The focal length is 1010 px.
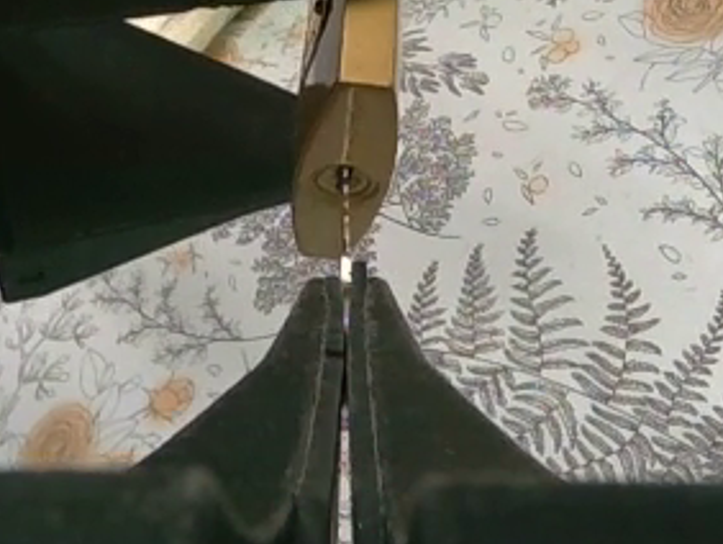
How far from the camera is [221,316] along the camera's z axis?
1.325 ft

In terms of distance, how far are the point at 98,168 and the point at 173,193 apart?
0.053ft

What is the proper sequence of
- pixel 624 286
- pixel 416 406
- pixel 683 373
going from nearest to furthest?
pixel 416 406 → pixel 683 373 → pixel 624 286

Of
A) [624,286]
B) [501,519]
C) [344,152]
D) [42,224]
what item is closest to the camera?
[501,519]

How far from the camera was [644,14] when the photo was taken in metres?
0.379

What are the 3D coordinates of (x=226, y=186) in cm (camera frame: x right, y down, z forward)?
(-2.7, -1.8, 20.5)

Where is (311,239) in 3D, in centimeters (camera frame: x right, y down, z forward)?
(-0.9, -0.6, 18.7)

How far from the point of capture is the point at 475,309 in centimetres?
34.7

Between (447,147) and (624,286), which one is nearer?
(624,286)

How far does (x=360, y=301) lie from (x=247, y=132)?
3.29 inches

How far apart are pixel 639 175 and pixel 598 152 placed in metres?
0.020

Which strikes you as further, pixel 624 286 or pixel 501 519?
pixel 624 286

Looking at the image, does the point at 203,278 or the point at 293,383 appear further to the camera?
the point at 203,278

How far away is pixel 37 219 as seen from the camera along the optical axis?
19.7 cm

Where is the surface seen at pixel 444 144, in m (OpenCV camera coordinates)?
(0.033, -0.050, 0.394)

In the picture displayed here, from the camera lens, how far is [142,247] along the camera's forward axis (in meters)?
0.207

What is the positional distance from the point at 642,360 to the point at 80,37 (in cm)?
18.9

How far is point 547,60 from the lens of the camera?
0.391 metres

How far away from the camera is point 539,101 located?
1.252 ft

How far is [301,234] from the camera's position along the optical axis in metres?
0.186

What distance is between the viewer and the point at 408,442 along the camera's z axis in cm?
9.0

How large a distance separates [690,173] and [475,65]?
11.2 centimetres

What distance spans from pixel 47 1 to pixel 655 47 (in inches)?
11.10
